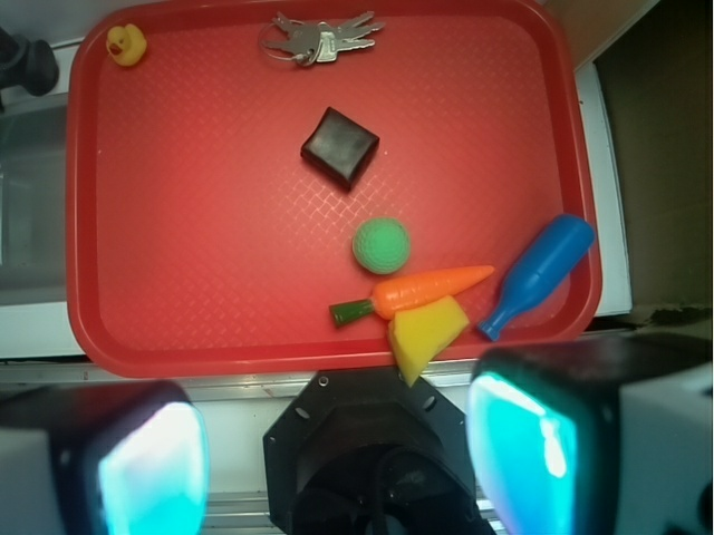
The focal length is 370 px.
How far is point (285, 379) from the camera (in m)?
0.31
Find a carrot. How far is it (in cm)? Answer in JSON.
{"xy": [407, 292], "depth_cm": 28.5}
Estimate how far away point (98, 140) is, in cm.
31.7
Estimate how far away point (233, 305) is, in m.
0.31
